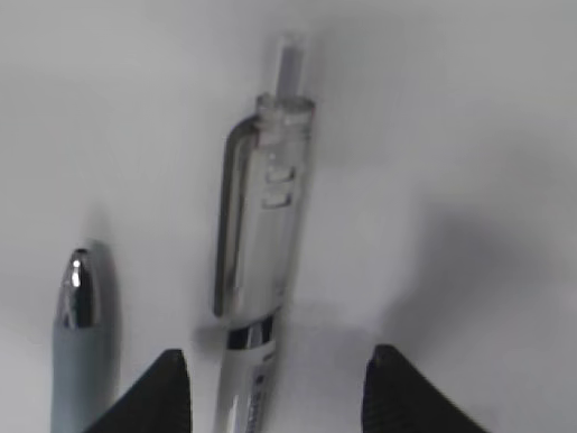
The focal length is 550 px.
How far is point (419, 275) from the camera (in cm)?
11.4
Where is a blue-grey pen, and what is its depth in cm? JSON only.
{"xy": [80, 350], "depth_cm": 12.0}
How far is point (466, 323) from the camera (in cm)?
11.7
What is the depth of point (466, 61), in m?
0.10
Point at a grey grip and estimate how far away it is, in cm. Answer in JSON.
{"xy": [82, 384], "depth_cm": 12.3}
